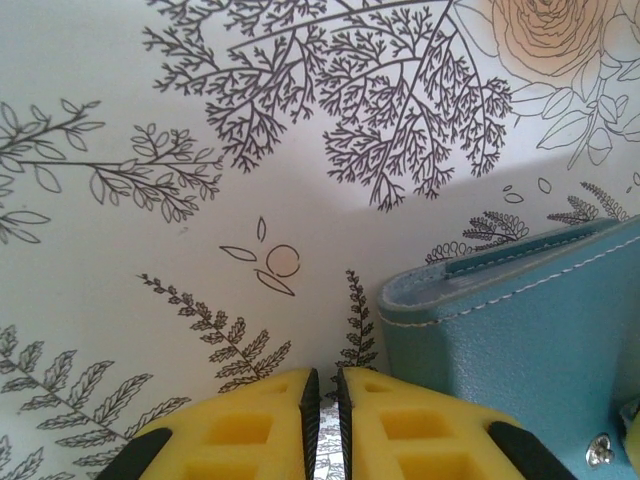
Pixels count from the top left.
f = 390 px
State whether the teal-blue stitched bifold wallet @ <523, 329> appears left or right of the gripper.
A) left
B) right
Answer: B)
